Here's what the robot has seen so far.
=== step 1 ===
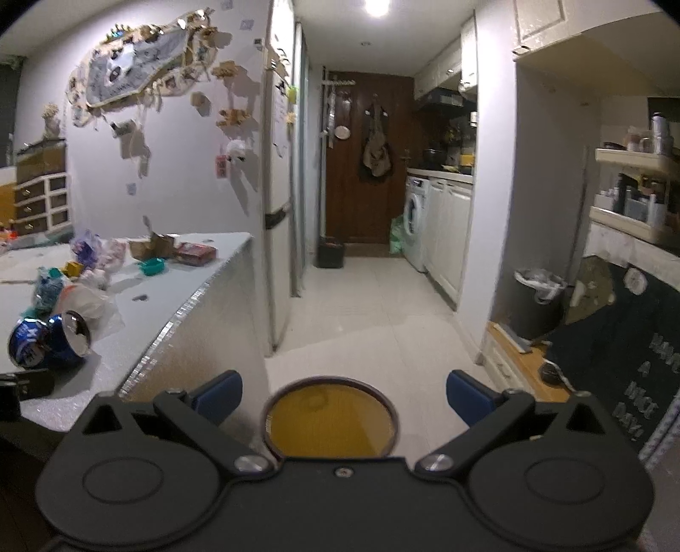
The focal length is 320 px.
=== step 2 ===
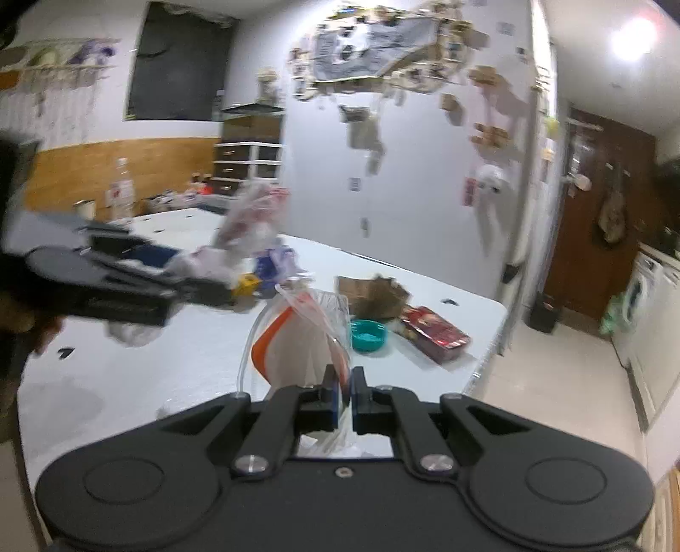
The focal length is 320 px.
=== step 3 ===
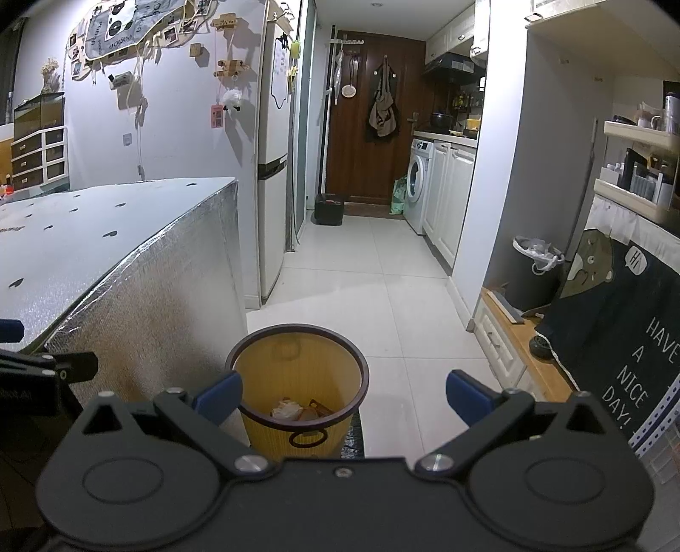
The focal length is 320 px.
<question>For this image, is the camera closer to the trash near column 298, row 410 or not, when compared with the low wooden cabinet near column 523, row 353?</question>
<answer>Yes.</answer>
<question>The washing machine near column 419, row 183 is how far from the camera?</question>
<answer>2535 mm.</answer>
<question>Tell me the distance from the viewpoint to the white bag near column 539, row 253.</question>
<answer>1121 mm.</answer>
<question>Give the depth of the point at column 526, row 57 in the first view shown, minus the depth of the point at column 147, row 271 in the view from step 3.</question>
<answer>485 mm.</answer>
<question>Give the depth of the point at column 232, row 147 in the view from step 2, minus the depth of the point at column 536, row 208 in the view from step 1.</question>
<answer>194 mm.</answer>
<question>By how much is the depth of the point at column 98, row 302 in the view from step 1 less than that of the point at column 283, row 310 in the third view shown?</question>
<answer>1213 mm.</answer>
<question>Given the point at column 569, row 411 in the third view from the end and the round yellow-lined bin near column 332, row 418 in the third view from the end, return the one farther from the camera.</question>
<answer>The round yellow-lined bin near column 332, row 418 in the third view from the end.</answer>
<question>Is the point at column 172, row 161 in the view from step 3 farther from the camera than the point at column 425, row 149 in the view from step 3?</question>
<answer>No.</answer>
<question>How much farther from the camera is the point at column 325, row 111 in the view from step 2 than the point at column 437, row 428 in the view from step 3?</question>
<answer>262 mm.</answer>
